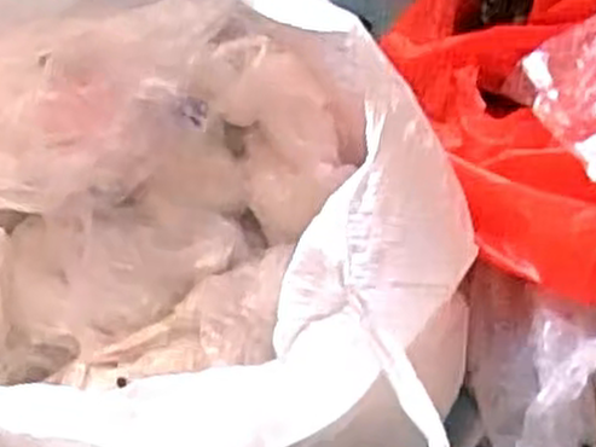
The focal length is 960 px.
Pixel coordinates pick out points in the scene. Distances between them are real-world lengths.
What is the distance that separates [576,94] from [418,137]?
0.137 meters

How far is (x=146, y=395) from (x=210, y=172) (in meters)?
0.176

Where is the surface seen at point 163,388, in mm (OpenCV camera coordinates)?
(-69, 84, 490)

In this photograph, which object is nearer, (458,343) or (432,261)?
(432,261)

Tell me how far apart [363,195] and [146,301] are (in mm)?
203

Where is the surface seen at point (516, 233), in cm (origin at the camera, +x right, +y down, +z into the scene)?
(12.5, 0.6, 55.0)

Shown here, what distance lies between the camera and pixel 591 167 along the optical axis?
525 mm

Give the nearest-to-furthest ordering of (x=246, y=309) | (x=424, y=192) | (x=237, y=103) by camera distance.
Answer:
(x=424, y=192) → (x=246, y=309) → (x=237, y=103)

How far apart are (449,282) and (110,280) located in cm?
21.3

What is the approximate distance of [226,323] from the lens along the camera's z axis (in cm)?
53.9

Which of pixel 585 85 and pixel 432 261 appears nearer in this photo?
pixel 432 261

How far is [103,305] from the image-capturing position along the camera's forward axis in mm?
563

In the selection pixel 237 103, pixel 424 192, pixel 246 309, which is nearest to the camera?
pixel 424 192

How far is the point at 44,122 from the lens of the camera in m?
0.550

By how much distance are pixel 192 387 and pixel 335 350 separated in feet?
0.247

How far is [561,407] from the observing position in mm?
488

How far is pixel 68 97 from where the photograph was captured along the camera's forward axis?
0.555 metres

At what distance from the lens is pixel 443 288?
1.585 feet

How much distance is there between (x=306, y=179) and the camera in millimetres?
582

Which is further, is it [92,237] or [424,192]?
[92,237]

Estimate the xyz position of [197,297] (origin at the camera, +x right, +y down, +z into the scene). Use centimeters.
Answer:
(-5.8, 4.3, 55.1)

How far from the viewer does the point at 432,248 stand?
0.472m

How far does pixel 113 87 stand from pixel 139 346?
15.1cm
